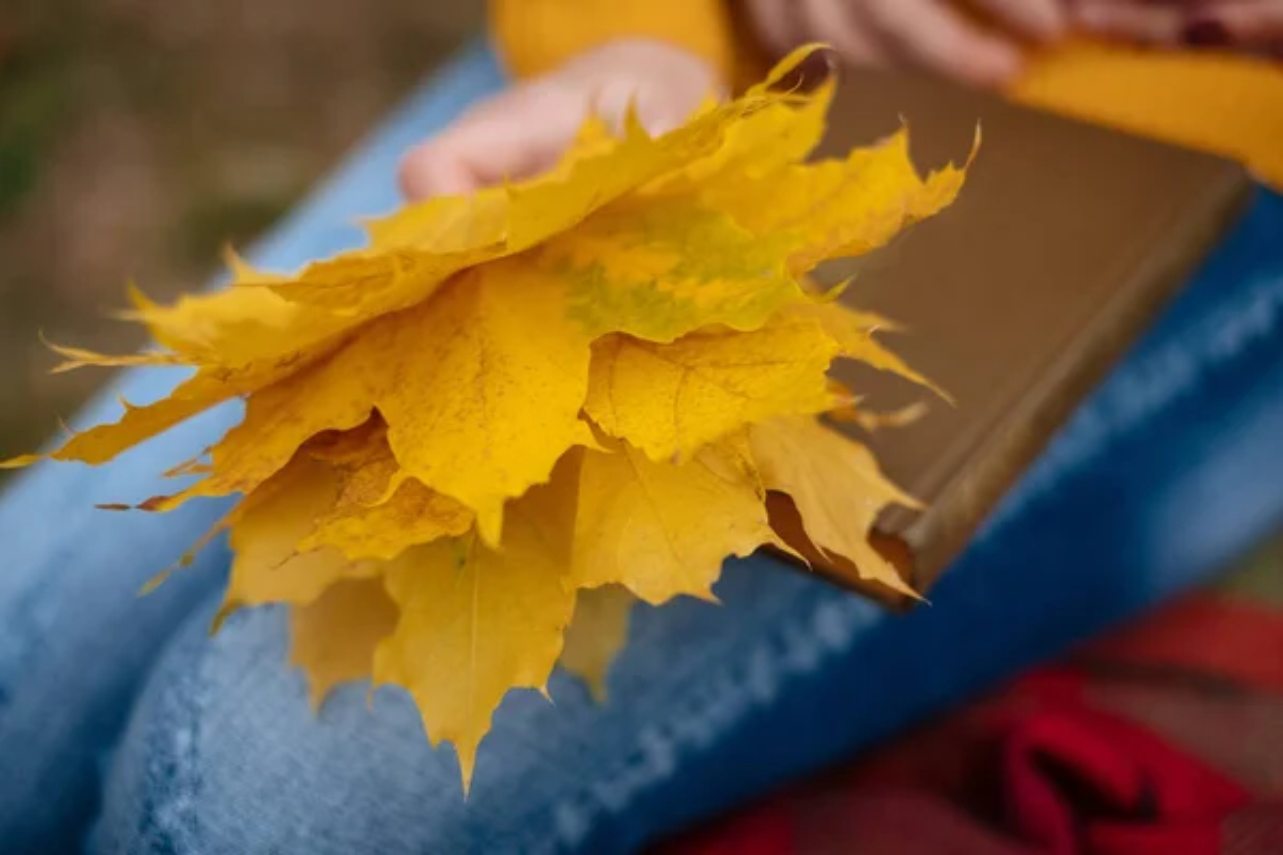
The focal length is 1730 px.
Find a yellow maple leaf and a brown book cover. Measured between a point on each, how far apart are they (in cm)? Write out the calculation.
Yellow maple leaf: pixel (480, 620), depth ~ 43.4 cm
Brown book cover: pixel (1012, 291), depth ~ 53.9 cm
Difference across the image ~ 18.1 cm
Depth difference = 53.9 - 43.4 = 10.5 cm
Straight-line distance = sqrt(difference across the image**2 + depth difference**2) = sqrt(18.1**2 + 10.5**2) = 20.9 cm
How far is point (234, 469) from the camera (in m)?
0.43
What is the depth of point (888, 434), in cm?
50.0
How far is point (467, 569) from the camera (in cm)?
43.8
